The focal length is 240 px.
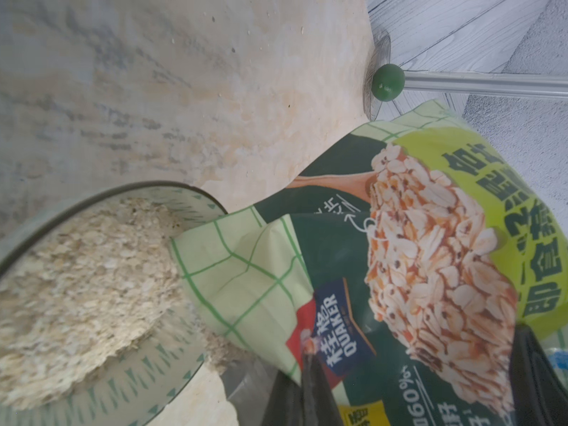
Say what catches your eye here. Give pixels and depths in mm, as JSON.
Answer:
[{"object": "oats", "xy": [73, 294], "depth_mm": 94}]

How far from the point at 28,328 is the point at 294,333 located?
0.299 feet

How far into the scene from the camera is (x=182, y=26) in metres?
0.149

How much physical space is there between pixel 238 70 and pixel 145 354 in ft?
0.651

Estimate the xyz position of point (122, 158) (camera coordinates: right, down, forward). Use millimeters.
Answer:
(-90, -28, 137)

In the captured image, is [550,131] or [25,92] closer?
[25,92]

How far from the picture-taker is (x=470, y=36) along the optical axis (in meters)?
0.433

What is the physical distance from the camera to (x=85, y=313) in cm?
9.8

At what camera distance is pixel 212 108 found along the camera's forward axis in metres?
0.183

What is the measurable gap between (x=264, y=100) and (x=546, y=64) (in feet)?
1.811

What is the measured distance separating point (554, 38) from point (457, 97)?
0.156m

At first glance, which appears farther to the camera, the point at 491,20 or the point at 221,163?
the point at 491,20

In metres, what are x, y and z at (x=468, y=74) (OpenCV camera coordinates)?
(0.386, -0.270, 0.497)

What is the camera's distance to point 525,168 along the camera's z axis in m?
0.499

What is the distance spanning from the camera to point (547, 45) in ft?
1.312

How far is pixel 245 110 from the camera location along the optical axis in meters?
0.213

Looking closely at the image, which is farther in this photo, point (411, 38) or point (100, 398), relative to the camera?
point (411, 38)

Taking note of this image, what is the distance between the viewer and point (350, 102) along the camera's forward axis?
0.451 m
